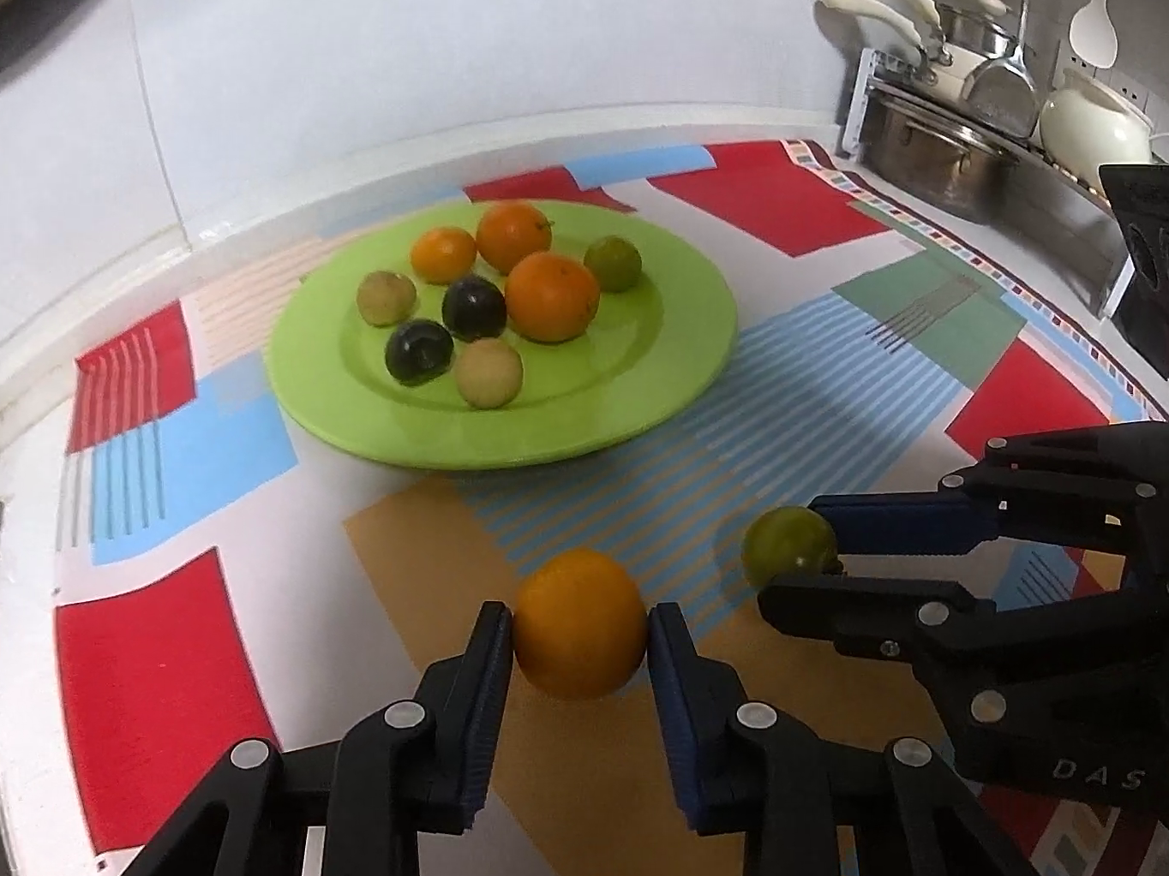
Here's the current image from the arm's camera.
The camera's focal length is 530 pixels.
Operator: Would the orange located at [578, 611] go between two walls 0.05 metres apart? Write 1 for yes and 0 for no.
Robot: 1
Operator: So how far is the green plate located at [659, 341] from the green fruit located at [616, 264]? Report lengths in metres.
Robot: 0.054
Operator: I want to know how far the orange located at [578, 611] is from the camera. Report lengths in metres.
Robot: 0.111
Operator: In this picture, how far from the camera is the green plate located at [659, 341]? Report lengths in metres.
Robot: 0.217
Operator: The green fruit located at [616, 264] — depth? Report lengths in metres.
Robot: 0.240
